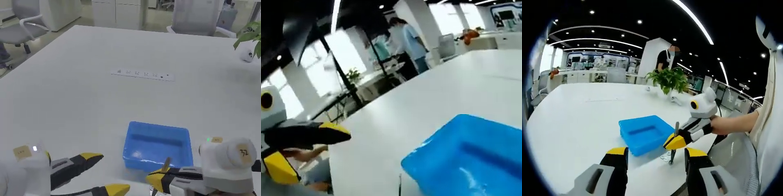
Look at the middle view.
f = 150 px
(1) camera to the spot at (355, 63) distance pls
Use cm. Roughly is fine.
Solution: That's 409cm.
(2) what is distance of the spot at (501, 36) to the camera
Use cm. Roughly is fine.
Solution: It's roughly 182cm from the lens.
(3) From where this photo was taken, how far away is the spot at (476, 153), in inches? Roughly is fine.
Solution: Looks like 7in.
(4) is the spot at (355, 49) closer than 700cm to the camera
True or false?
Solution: true
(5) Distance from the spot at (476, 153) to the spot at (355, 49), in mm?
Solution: Just about 4326mm.
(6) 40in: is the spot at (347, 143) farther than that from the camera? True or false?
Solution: false
